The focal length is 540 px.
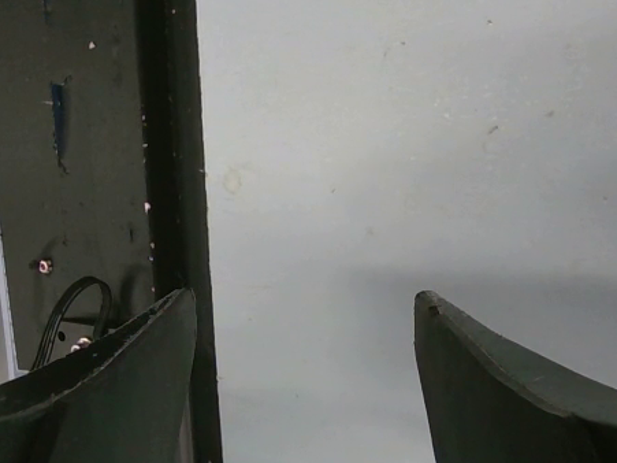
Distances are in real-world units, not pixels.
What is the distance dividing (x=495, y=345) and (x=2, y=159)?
31.7 cm

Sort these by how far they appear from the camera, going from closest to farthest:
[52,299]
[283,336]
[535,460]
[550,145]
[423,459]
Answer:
[535,460] < [550,145] < [423,459] < [283,336] < [52,299]

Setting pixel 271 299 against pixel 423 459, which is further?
pixel 271 299

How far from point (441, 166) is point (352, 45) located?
63 mm

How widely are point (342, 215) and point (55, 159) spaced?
174 millimetres

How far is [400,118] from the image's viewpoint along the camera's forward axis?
22.0 centimetres

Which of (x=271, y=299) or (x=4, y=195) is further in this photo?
(x=4, y=195)

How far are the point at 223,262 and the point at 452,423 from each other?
0.17 meters

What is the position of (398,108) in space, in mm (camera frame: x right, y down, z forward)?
(37, -50, 220)

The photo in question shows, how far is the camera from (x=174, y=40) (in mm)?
271

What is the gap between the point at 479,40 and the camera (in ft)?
0.67

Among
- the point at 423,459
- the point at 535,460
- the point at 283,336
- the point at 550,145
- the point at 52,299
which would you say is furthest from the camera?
the point at 52,299

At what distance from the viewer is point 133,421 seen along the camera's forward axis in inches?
3.78

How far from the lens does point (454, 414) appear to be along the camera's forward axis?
10.7cm

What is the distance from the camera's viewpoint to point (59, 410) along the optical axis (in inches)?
2.79

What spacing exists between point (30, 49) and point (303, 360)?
228 mm

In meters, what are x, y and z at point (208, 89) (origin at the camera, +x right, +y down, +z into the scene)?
(-0.048, -0.068, 0.258)

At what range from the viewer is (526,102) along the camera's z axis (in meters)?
0.20

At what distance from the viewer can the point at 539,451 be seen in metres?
0.07

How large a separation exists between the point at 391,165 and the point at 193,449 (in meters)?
0.19

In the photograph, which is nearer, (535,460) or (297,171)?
(535,460)

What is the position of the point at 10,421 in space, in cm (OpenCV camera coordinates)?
(-3.5, 2.2, 6.2)

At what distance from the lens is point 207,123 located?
10.27 inches
